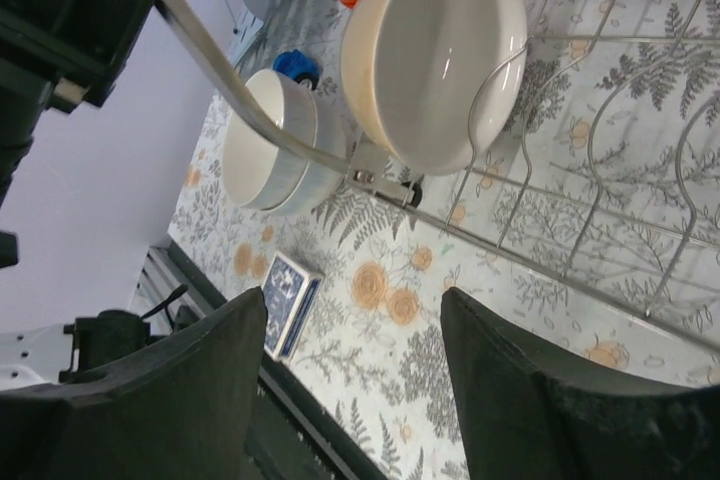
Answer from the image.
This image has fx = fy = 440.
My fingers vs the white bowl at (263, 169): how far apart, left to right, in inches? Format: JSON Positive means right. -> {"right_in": -3}
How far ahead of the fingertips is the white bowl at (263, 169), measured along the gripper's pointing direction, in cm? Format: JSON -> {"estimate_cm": 19}
